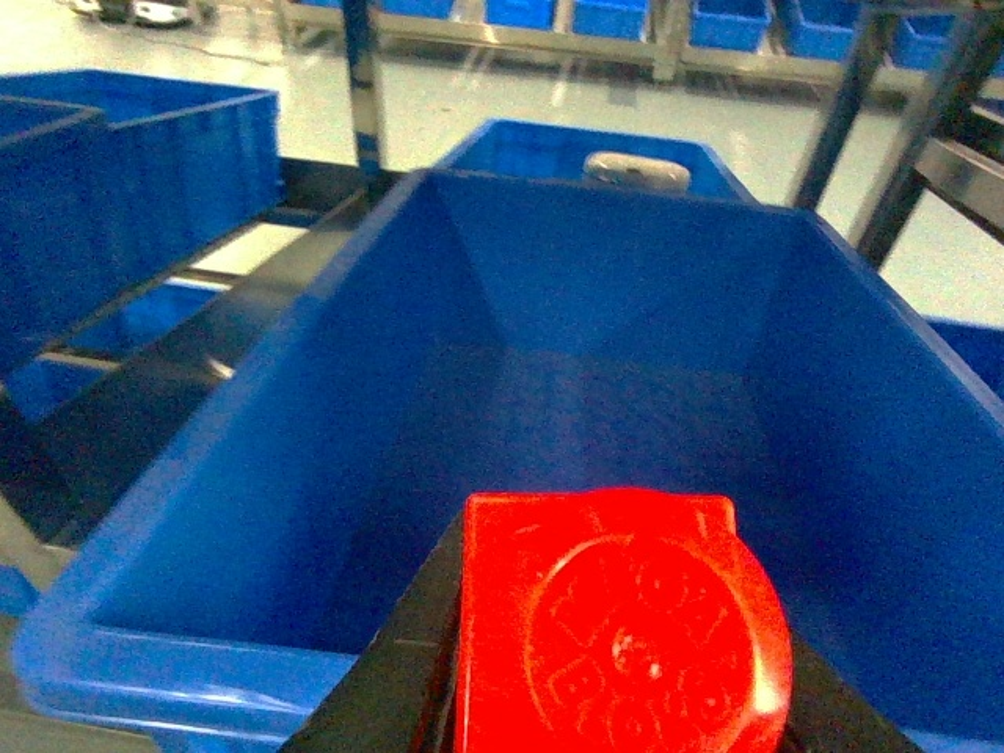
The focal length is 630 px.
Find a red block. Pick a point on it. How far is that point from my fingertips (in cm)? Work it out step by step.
Where the fingertips would meet: pixel (569, 529), depth ≈ 10.1 cm
Red block: pixel (625, 631), depth ≈ 6.4 cm
Forward = object depth - fingertip depth = 6.4 - 10.1 = -3.7 cm
Right of the fingertips ≈ 0.2 cm
Down from the fingertips ≈ 0.2 cm
Total distance = √(forward² + right² + down²) = √((-3.7)² + 0.2² + 0.2²) = 3.7 cm
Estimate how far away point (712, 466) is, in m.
0.515
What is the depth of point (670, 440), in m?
0.542
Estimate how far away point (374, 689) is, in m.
0.061
